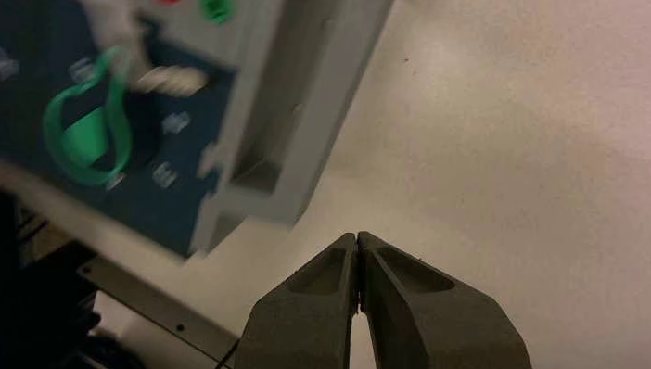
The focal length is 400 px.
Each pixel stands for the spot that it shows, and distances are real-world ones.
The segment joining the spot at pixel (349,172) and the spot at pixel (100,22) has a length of 15.5 cm.
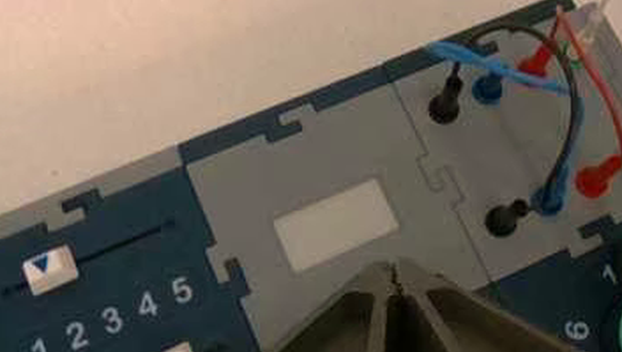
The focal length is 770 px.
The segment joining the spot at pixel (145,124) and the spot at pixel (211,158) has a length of 10.7 cm.
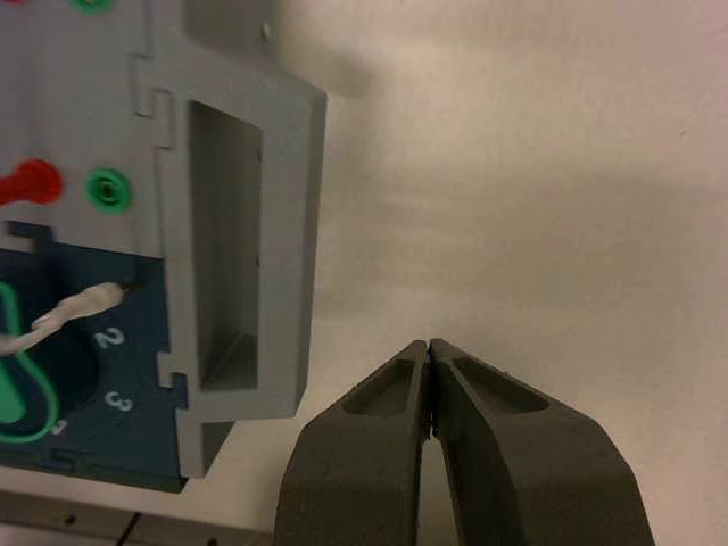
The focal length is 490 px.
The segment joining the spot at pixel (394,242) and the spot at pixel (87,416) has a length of 15.3 cm.
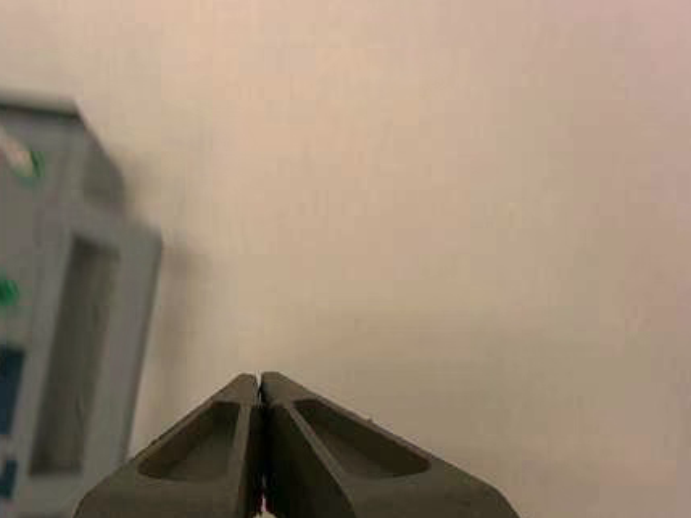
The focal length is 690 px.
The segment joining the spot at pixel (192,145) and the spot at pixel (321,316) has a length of 12.1 cm.
